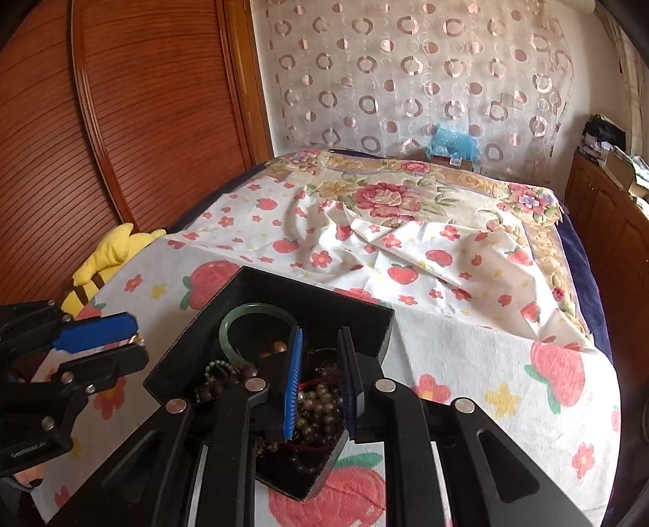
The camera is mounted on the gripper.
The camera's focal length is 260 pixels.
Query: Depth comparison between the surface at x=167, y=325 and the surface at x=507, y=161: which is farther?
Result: The surface at x=507, y=161
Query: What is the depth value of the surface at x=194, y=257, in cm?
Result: 32.5 centimetres
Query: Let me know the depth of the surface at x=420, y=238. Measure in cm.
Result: 73.5 centimetres
